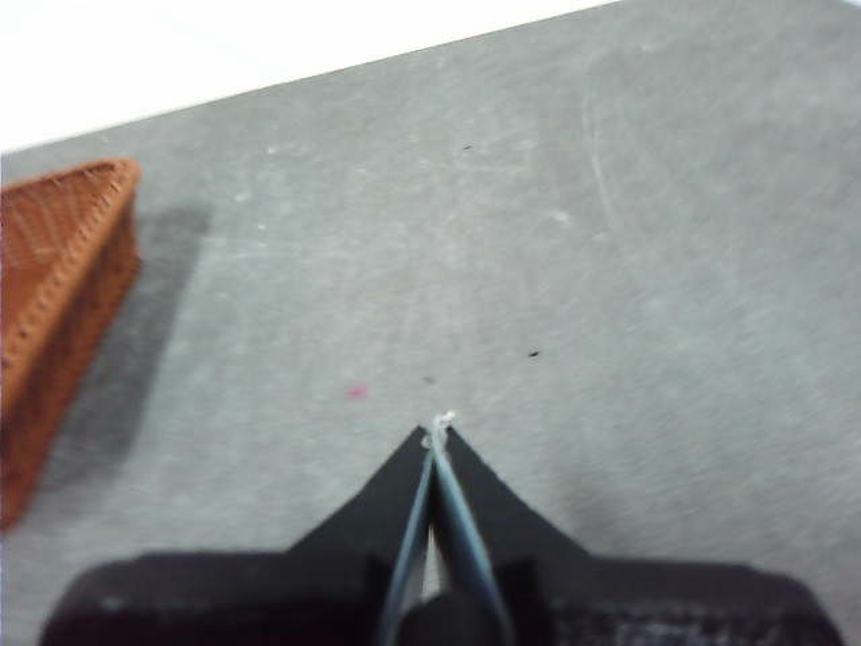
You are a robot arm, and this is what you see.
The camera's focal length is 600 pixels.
Question: Sideways move to line up with the basket at (59, 290), please. Roughly is fine. Answer in a sentence.
Answer: The left-right offset of the basket at (59, 290) with respect to the end effector is 19 cm left.

Question: Ignoring left-right and up-down, how far ahead of the fingers along the approach axis is the basket at (59, 290)? Roughly is fine. Answer in a sentence.
Answer: Ignoring sideways offset, the basket at (59, 290) is ahead of the fingertips along the gripper's pointing direction by 18 cm.

